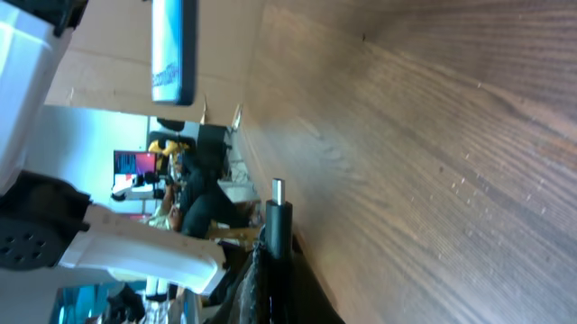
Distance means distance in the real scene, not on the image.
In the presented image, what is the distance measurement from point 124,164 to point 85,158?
46.89 inches

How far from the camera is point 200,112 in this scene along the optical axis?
0.814 metres

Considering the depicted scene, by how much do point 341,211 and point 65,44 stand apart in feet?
1.219

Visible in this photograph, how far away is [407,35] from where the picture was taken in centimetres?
33.8

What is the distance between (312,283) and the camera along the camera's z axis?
7.2cm

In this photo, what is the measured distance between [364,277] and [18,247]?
1.236 feet

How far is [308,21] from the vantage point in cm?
54.9

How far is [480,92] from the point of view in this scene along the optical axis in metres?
0.261

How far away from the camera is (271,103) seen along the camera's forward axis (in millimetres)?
679

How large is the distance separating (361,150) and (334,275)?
190 millimetres

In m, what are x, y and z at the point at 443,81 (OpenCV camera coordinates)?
(0.159, -0.080, 0.294)

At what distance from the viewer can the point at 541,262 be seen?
0.703 ft

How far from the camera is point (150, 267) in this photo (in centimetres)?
36.5

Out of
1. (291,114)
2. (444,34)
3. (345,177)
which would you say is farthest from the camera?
(291,114)

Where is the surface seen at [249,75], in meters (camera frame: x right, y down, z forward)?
(-0.102, -0.239, 0.817)

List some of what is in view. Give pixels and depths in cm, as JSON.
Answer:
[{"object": "phone", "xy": [173, 49], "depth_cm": 11.7}, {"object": "charger", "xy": [277, 231], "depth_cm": 8.7}]

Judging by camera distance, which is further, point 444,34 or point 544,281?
point 444,34

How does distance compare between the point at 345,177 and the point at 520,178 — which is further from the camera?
the point at 345,177
